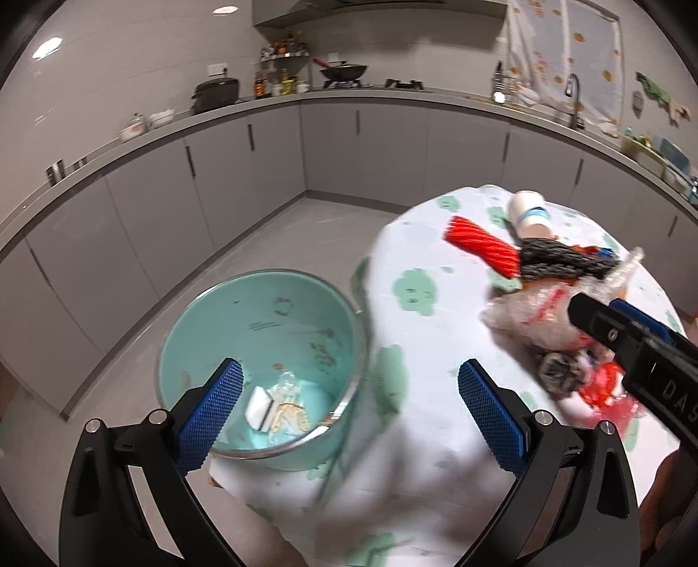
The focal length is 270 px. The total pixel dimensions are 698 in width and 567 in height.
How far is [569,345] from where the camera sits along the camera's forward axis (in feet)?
0.509

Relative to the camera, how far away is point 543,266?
0.198 meters

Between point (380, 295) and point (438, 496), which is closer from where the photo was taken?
point (438, 496)

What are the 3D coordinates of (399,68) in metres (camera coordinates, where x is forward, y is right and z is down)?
(1.412, 0.351, -1.546)

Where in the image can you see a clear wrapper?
(290,412)

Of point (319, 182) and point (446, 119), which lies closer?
point (446, 119)

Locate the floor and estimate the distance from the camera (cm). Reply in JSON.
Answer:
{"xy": [279, 231], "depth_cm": 155.3}

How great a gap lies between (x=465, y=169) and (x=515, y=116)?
0.424 m

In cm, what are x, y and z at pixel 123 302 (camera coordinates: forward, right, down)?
(83.0, -94.4, 6.1)

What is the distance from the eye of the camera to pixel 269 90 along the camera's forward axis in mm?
1640

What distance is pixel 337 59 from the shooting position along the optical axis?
152.3cm

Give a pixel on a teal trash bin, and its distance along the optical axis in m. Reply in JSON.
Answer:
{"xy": [262, 323], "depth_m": 0.361}

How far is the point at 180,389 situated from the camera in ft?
0.778

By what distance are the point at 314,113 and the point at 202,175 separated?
815mm

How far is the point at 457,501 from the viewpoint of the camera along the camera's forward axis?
12.4cm

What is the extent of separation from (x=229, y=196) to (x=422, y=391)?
4.425 feet

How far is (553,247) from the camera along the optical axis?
0.193 metres

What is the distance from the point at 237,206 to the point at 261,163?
28.1 cm

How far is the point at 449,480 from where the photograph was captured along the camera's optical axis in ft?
0.452

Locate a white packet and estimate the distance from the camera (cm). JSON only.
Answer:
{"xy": [258, 404], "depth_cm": 36.1}

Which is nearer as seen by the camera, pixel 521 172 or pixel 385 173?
pixel 521 172
